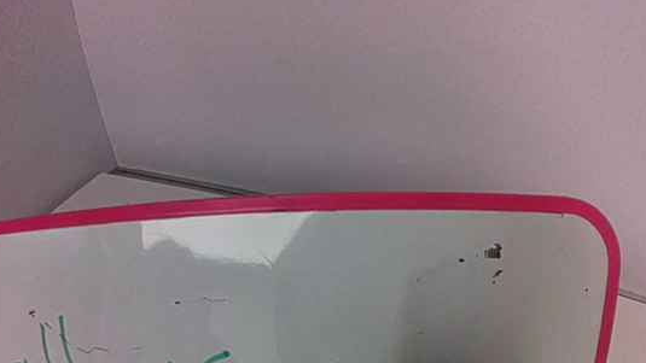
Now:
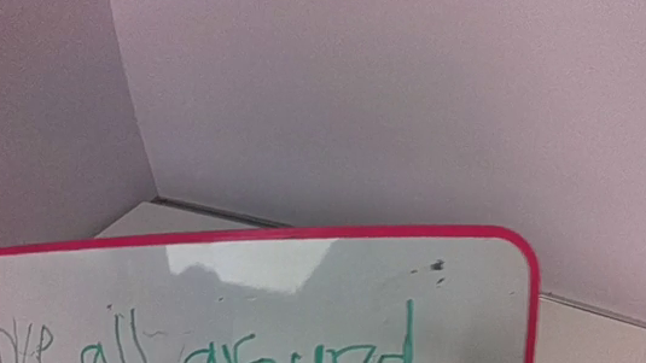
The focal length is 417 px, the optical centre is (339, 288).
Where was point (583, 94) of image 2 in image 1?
[597, 52]
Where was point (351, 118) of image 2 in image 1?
[332, 72]
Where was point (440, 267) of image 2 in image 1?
[497, 254]
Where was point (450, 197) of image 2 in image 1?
[442, 160]
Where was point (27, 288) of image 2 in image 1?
out of view
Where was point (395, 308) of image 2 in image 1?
[434, 312]
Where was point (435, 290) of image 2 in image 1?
[489, 286]
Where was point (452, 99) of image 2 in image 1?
[448, 51]
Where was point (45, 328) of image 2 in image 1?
out of view
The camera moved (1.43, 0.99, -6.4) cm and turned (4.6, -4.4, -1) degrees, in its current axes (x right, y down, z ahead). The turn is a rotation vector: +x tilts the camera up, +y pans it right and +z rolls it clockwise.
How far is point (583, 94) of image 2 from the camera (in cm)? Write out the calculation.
Match in image 1: (597, 52)
Lens distortion: too large to triangulate
Depth by eye ≈ 38.7 cm
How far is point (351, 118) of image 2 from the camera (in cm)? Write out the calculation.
Match in image 1: (332, 72)
Lens distortion: too large to triangulate
Depth by eye ≈ 56.6 cm
